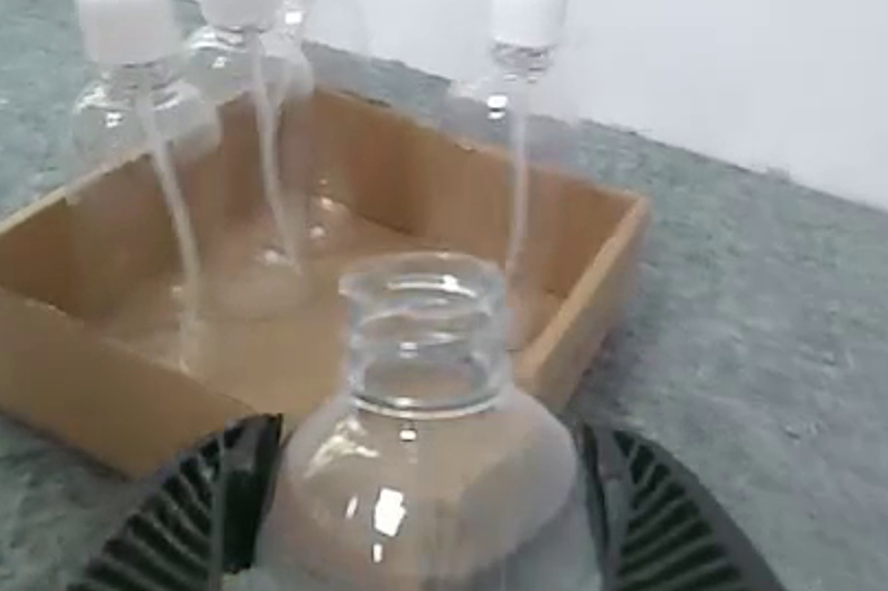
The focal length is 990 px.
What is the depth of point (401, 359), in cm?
11.4
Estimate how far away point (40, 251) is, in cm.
30.1
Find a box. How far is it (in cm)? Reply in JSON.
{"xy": [111, 400], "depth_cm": 25.9}
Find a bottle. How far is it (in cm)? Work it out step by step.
Location: (143, 194)
Edges: (71, 129), (218, 129)
Apparent size = 218 − 71 = 147 px
Actual size ≈ 4.3 cm
Depth = focal length × actual size / apparent size = 990 × 4.3 / 147 = 29.0 cm
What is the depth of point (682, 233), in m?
0.406
